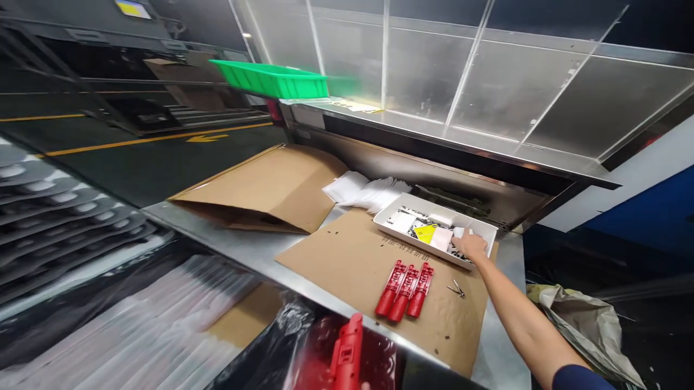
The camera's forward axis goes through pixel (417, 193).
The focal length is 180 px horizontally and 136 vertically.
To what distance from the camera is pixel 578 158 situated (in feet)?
1.475

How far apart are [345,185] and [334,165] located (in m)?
0.128

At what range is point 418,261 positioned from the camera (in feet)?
1.765

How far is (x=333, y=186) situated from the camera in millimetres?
710

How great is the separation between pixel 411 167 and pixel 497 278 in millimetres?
556

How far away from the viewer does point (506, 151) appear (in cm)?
47.8

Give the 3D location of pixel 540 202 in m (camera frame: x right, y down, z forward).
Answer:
(0.431, 0.040, 0.620)

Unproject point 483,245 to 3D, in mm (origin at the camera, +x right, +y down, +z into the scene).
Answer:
(183, 189, 490)

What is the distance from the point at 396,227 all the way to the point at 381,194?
17.3cm

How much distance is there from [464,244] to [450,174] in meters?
0.353

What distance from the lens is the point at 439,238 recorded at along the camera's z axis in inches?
22.54

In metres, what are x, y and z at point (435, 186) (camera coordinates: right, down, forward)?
(0.072, -0.039, 0.738)

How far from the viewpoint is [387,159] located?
74.4 centimetres

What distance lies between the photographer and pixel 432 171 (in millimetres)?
705

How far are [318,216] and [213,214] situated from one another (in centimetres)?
30.1

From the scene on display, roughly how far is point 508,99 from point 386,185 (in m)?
0.540

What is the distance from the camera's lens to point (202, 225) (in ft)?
1.744

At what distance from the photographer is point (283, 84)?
0.452 m
